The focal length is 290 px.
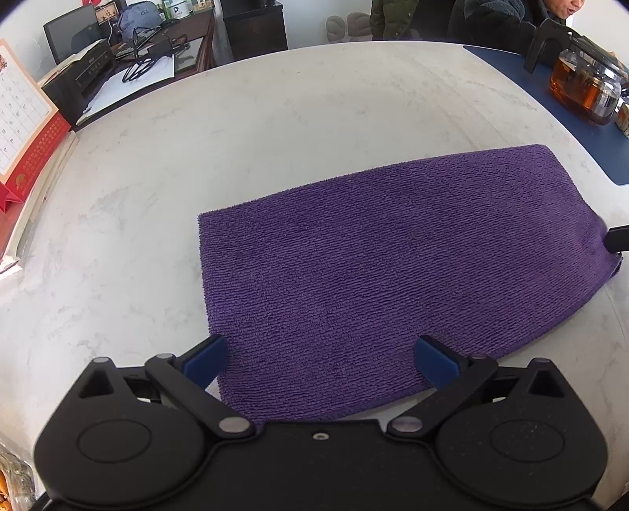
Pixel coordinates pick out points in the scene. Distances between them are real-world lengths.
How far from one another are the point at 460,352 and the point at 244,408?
0.119 meters

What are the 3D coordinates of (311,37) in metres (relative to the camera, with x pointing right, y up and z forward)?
(-0.061, 1.428, 1.378)

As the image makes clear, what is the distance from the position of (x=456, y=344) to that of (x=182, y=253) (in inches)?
7.57

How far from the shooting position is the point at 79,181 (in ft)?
0.876

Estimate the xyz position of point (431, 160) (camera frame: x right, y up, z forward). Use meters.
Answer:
(0.086, 0.086, 0.207)

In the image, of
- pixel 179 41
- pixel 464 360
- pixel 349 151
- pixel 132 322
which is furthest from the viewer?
pixel 179 41

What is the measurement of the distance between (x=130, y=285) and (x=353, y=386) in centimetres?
17.6

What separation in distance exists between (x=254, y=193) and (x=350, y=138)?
102mm

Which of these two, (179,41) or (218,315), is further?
(179,41)

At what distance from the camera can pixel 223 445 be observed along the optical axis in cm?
5.3

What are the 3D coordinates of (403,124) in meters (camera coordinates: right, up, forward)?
(0.081, 0.144, 0.255)

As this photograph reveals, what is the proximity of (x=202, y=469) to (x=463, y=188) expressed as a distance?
22.2 centimetres

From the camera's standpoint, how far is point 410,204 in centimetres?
18.9

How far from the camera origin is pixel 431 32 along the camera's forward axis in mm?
894

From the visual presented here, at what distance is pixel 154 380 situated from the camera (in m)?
0.077

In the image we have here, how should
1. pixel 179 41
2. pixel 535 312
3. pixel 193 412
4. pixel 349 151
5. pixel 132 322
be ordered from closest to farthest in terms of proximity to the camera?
pixel 193 412, pixel 535 312, pixel 132 322, pixel 349 151, pixel 179 41

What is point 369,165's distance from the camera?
0.227 metres

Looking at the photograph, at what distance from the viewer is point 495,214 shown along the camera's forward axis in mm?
184

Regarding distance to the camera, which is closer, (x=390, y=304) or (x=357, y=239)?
(x=390, y=304)

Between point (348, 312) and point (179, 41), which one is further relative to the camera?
point (179, 41)

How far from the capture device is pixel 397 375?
0.466ft

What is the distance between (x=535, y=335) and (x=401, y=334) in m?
0.090

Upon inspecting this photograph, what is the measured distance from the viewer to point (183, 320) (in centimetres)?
17.5
